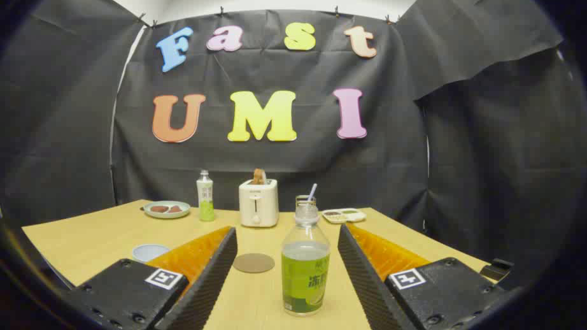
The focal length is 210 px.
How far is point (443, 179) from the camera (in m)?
0.755
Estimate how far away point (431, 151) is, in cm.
84.9
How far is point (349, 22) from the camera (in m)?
1.055
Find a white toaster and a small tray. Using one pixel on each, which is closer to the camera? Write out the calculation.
White toaster: pixel (258, 202), depth ≈ 65.9 cm
Small tray: pixel (344, 215), depth ≈ 73.7 cm
Depths: 65.9 < 73.7
Answer: white toaster
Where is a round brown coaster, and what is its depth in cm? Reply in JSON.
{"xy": [253, 262], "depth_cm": 38.3}
